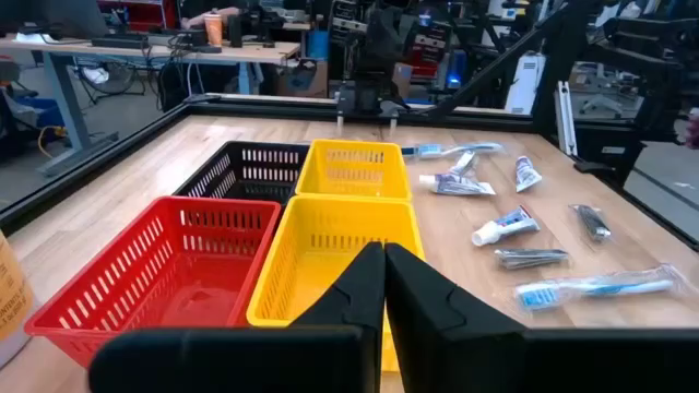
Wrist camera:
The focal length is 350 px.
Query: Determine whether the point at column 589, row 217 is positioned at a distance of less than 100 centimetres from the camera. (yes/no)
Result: Yes.
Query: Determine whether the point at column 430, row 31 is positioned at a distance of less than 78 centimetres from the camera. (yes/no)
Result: Yes.
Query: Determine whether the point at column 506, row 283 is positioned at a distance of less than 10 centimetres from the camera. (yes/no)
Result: No.
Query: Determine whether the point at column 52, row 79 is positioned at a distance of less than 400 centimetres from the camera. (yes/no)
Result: Yes.
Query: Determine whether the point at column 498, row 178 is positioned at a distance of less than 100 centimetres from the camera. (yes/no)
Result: Yes.
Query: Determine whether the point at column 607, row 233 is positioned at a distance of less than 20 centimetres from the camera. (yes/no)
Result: No.
